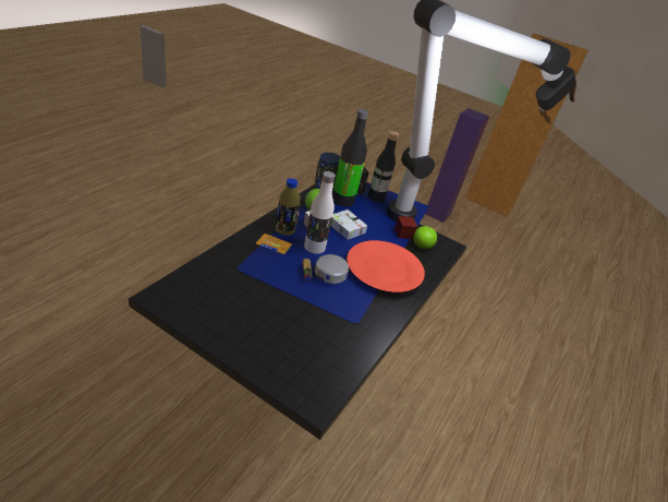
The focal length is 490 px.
What's the depth of the bottle @ <351, 164> in this frame? Tell me briefly.
Answer:
Maybe 1.47 m.
What depth would a depth sensor at the camera report for the can @ <331, 269>? Tell me briefly.
Answer:
Looks like 1.25 m.
Estimate the camera's range to the card @ <274, 243>. Tell me briefly.
Answer:
It's roughly 1.35 m from the lens.
dist the can @ <331, 269> to the card @ <274, 243>? Tell me briefly.
Answer:
0.20 m
In this picture, how far from the camera is pixel <416, 236>? Tell me briefly.
Answer:
1.44 m or so.
Please tell me whether pixel <532, 383> or pixel <378, 208> is farther from the camera. Tell me briefly.
Answer:
Pixel <532, 383>.
How do pixel <492, 491> and pixel <503, 31> compare, which is closer to the camera? Tell me briefly.
Answer:
Pixel <503, 31> sits closer.
At what distance from the camera does pixel <640, 481> appear? Tell me briefly.
Answer:
Somewhere near 1.99 m.
